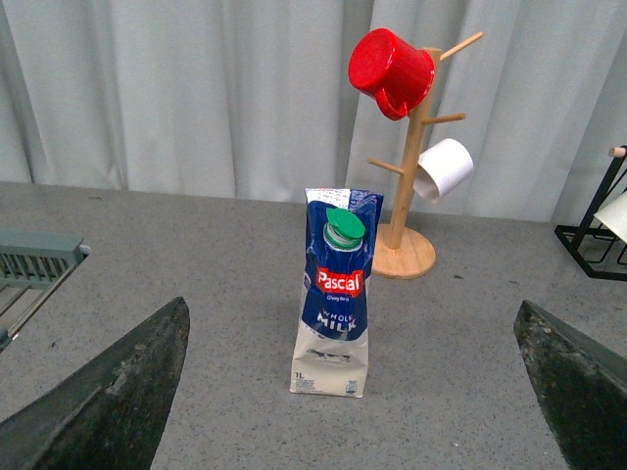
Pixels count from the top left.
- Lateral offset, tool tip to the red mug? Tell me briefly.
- Just about 0.070 m to the right.
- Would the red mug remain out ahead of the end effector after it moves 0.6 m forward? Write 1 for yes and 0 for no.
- 0
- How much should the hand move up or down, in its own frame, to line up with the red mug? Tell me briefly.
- 0.022 m up in the wrist view.
